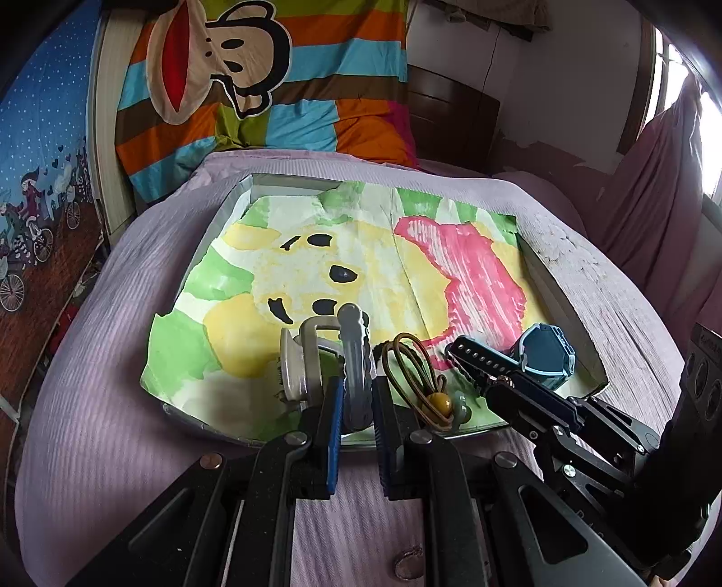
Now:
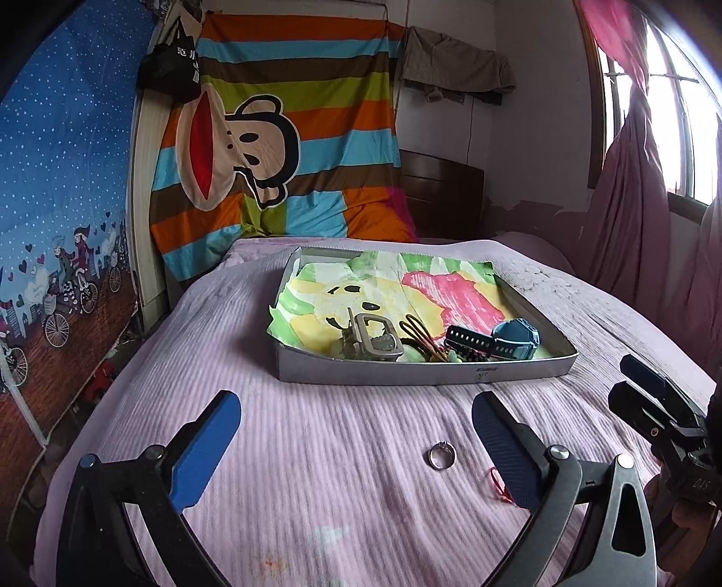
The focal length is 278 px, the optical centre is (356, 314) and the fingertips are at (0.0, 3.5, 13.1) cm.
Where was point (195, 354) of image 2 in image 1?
[76, 391]
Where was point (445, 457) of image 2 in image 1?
[414, 567]
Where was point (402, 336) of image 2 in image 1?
[384, 339]
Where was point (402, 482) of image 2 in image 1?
out of view
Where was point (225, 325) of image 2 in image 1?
[118, 327]
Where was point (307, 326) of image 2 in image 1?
[234, 322]
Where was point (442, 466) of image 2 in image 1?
[410, 577]
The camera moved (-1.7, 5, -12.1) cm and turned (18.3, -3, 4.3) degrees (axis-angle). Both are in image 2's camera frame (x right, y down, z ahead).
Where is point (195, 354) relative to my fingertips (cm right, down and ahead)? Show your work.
Same point in image 1: (76, 391)
Lens distortion: too large to triangulate
Depth ≈ 19.9 cm
Right of the camera ≈ -13.2 cm
Down from the camera ≈ 3.3 cm
Offset = (right, down, depth) - fingertips = (-13.2, 3.3, 19.9) - (0.0, 3.5, 13.1) = (-13.2, -0.2, 6.8) cm
Between the fingers? no
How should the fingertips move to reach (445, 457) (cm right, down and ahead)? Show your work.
Same point in image 1: (414, 567)
Lens distortion: too large to triangulate
Depth ≈ 17.3 cm
Right of the camera ≈ 6.3 cm
Down from the camera ≈ 10.2 cm
Offset = (right, down, depth) - fingertips = (6.3, 10.2, 17.3) - (0.0, 3.5, 13.1) = (6.3, 6.7, 4.2) cm
Between the fingers? no
